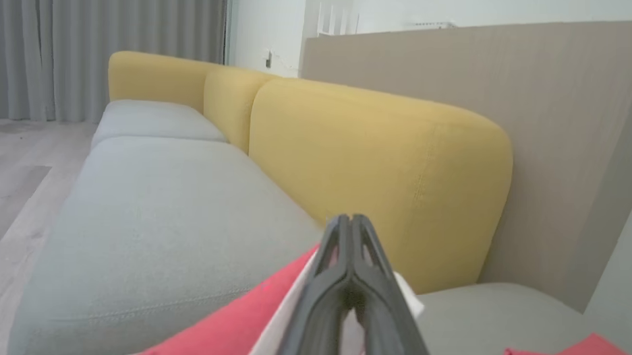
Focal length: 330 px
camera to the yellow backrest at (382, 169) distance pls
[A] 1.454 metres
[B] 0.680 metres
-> [B] 0.680 metres
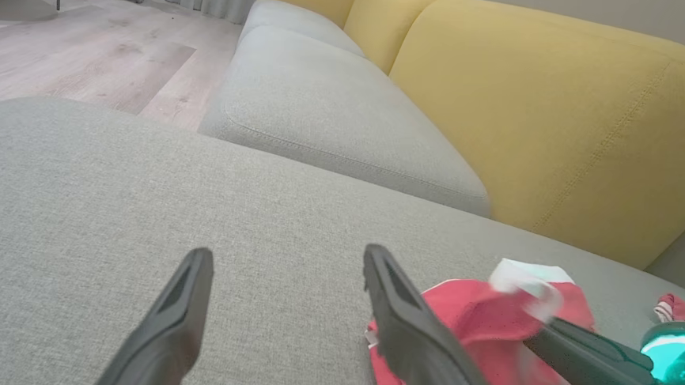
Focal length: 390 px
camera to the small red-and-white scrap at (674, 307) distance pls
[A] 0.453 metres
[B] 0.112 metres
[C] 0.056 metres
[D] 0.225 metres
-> [A] 0.453 metres
